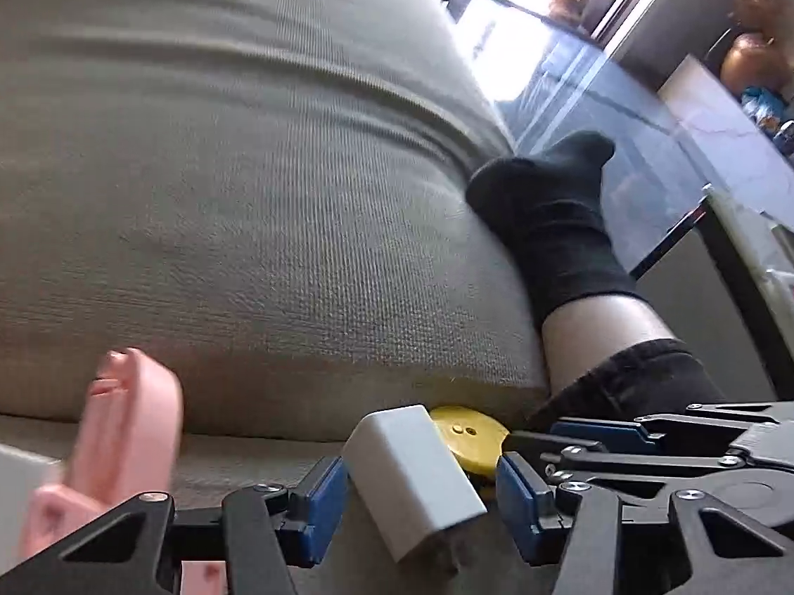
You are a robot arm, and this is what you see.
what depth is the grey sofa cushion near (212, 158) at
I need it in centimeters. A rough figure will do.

24

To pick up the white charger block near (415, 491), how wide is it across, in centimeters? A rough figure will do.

4

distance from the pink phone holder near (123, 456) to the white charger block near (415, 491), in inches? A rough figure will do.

4

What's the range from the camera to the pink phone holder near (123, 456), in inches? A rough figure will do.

5

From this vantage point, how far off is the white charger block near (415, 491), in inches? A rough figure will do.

7

